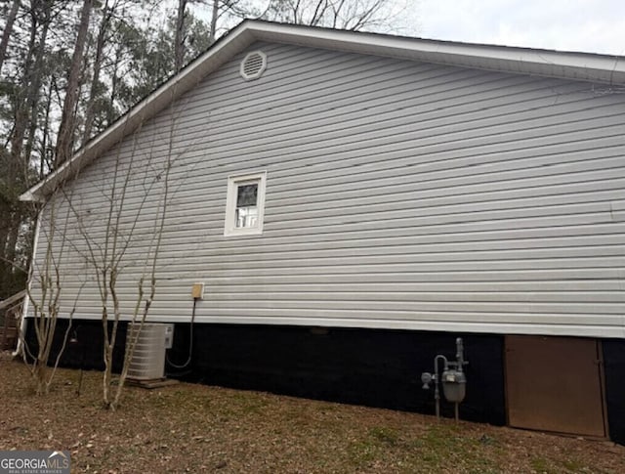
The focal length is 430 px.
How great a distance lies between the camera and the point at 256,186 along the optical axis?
7.23 meters

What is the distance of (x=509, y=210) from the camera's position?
16.9 feet

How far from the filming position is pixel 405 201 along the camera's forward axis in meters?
5.82

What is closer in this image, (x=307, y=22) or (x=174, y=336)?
(x=174, y=336)

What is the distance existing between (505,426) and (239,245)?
4.44m

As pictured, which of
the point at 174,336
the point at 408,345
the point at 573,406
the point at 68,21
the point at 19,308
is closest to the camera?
the point at 573,406

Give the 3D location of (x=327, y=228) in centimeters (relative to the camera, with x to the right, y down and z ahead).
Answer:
(22, -13, 632)

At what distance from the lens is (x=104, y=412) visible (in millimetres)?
4973

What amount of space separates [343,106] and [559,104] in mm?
2922

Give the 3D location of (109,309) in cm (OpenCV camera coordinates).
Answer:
(-376, 134, 804)

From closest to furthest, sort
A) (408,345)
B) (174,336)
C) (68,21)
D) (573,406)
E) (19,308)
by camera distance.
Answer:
(573,406) < (408,345) < (174,336) < (19,308) < (68,21)

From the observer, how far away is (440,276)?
5387mm

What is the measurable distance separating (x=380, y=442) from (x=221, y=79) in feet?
21.8

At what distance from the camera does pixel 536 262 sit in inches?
193

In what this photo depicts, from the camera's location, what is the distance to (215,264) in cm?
717

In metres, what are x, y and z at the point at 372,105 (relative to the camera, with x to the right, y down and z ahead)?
(0.89, -1.96, 6.43)

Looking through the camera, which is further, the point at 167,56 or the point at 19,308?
the point at 167,56

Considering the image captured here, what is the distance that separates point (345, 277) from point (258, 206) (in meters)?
2.00

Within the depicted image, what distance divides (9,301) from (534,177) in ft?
35.3

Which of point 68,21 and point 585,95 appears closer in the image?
point 585,95

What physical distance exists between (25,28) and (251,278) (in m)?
15.3

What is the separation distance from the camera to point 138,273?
7879 millimetres

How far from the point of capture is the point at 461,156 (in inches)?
220
